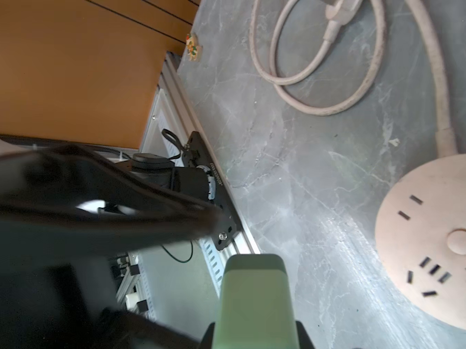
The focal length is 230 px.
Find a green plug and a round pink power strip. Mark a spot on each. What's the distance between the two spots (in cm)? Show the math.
Green plug: at (256, 305), depth ≈ 7.8 cm
Round pink power strip: at (454, 244), depth ≈ 14.4 cm
Gap across the image ≈ 12.2 cm
Depth gap = 14.4 − 7.8 = 6.6 cm
Distance = √(gap across the image² + depth gap²) = √(12.2² + 6.6²) = 13.9 cm
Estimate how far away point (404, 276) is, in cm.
16.6
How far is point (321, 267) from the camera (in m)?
0.247
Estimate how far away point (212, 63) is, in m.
0.379
